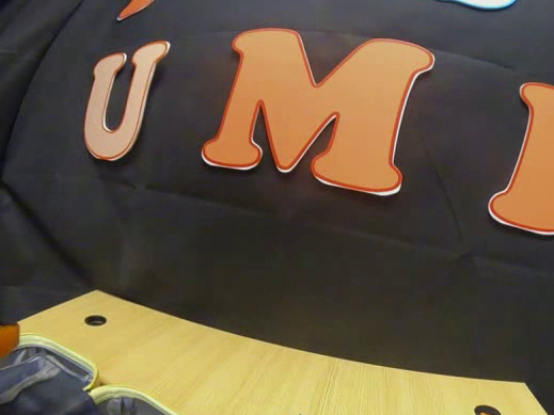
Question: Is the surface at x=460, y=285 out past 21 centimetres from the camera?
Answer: yep

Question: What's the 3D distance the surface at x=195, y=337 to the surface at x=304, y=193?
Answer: 37.0 centimetres

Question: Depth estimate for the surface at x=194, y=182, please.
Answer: Looks like 60.8 centimetres.

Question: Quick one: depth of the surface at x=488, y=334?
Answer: Roughly 46.8 centimetres from the viewpoint.

